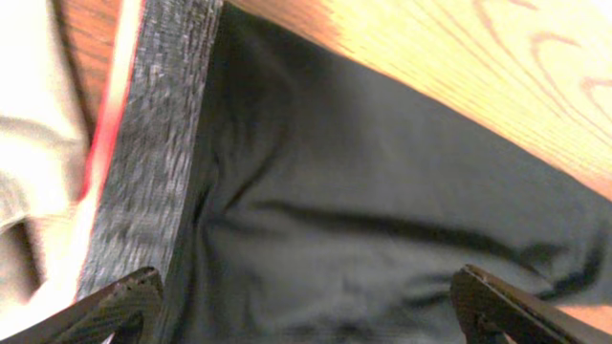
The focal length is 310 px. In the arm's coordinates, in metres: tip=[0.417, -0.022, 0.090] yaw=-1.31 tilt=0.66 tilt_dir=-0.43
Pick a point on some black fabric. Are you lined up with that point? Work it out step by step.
Black fabric: pixel (360, 192)
Going straight down, the gripper lands at: (231, 233)
Error right in the picture ≈ 0.092 m
Error up in the picture ≈ 0.024 m
Picture right, in the arm's axes = (cos(yaw), sin(yaw)) = (cos(-1.31), sin(-1.31)) = (0.258, -0.966)
Picture up, in the arm's axes = (-sin(yaw), cos(yaw)) = (0.966, 0.258)
Move = error right · picture right + error up · picture up = 0.092 · (0.258, -0.966) + 0.024 · (0.966, 0.258) = (0.047, -0.083) m
New position = tip + move = (0.417, -0.022) + (0.047, -0.083) = (0.464, -0.105) m
Length of the move = √(0.047² + (-0.083)²) = 0.095 m
Lined up (within 0.02 m)? 0.095 ≥ 0.02, so no
